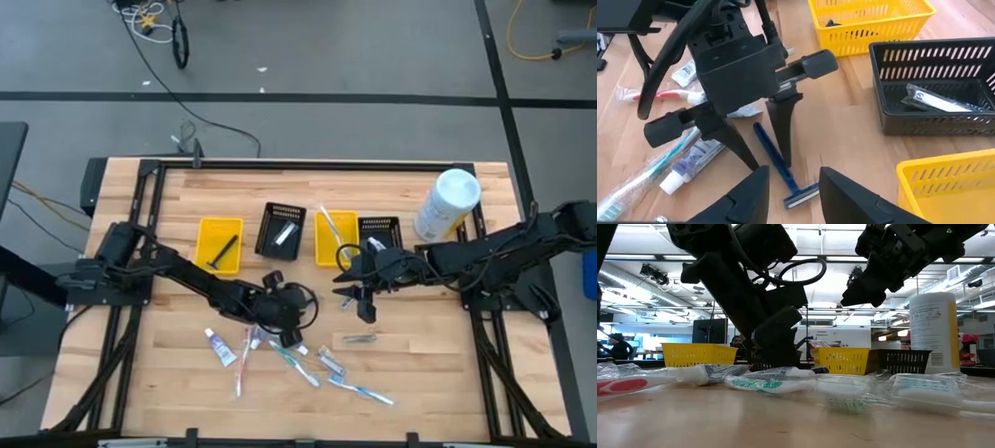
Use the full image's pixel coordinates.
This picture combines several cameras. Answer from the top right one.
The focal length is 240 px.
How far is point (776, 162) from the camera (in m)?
0.262
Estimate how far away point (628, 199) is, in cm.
26.1
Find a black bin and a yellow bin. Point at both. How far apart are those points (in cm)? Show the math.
Black bin: pixel (955, 88), depth ≈ 29.6 cm
Yellow bin: pixel (869, 24), depth ≈ 31.1 cm
Offset in the image plane ≈ 13.4 cm
Depth offset = 31.1 − 29.6 = 1.5 cm
Straight-line distance = √(offset in the image plane² + depth offset²) = √(13.4² + 1.5²) = 13.5 cm
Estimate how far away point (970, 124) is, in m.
0.227
